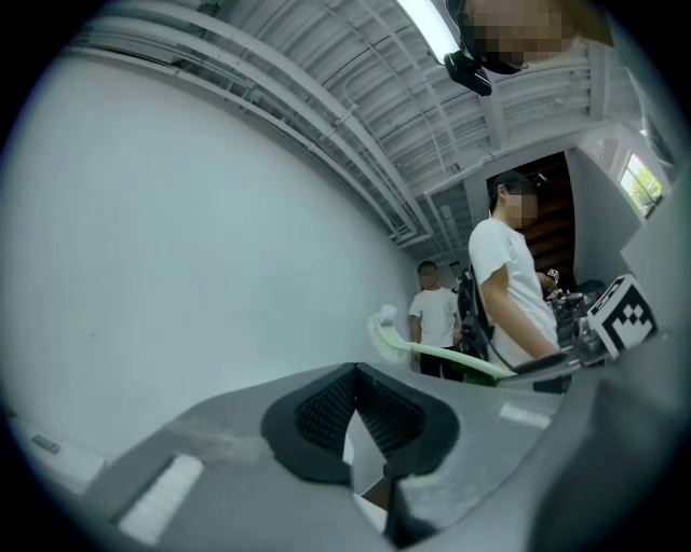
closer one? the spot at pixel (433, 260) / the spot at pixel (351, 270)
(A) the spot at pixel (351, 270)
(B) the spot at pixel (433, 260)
(A)
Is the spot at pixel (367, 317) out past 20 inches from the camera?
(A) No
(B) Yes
(B)
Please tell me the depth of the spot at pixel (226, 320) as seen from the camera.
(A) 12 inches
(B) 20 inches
(B)
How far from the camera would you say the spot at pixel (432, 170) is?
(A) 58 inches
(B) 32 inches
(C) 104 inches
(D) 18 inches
(A)
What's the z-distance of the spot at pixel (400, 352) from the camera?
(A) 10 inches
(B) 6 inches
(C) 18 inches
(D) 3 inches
(A)
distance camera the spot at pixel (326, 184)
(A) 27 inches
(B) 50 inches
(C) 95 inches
(B)
